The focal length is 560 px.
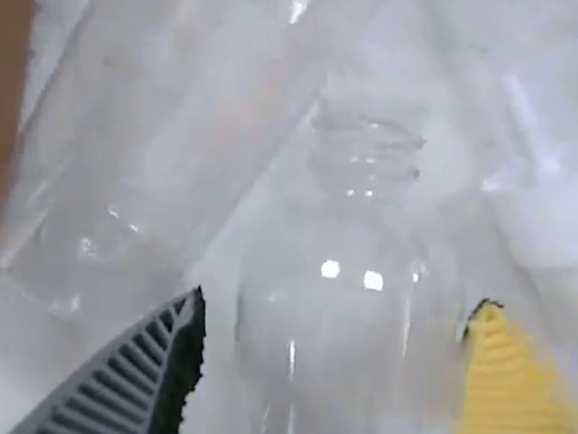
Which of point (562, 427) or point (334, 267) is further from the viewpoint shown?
point (334, 267)

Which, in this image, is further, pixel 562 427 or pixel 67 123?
pixel 67 123

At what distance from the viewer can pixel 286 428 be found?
0.486 feet

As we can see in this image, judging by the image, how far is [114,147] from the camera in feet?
0.445

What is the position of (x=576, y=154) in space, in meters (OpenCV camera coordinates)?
(0.058, -0.013, 0.120)

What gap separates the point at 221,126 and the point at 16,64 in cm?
5.0

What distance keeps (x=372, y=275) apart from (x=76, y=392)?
0.071 metres

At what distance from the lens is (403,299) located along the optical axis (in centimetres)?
13.4

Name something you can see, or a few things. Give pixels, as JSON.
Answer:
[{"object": "clear bottle", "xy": [336, 335]}]

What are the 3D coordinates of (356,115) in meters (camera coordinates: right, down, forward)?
(0.015, -0.022, 0.125)

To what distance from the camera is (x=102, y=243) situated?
143 millimetres

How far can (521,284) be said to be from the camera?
0.128 metres

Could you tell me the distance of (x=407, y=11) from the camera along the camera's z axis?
11.8cm

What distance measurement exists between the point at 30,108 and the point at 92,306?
0.176ft

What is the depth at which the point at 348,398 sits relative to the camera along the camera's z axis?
14.3 cm

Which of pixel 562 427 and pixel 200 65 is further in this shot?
pixel 200 65

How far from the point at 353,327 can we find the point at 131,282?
58mm

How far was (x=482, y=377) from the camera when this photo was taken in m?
0.099
